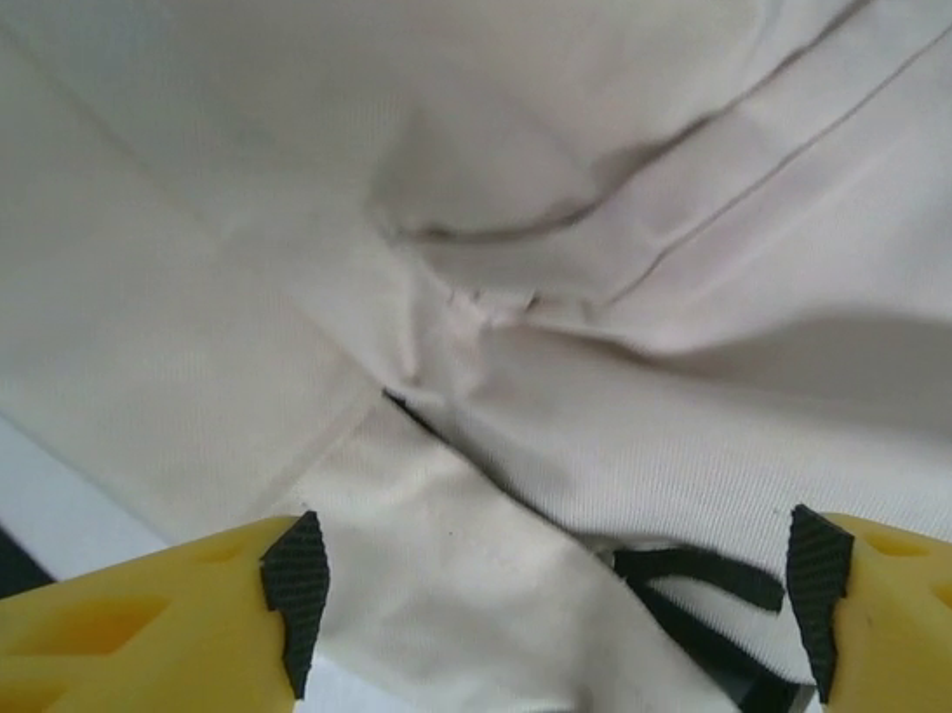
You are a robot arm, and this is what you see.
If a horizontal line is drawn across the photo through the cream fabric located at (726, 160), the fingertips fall below it.
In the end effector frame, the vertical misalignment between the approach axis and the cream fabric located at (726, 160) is 3 cm up.
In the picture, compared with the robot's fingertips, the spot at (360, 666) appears lower.
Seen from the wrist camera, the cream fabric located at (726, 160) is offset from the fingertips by 4 cm to the right.
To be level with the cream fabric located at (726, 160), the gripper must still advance 9 cm.
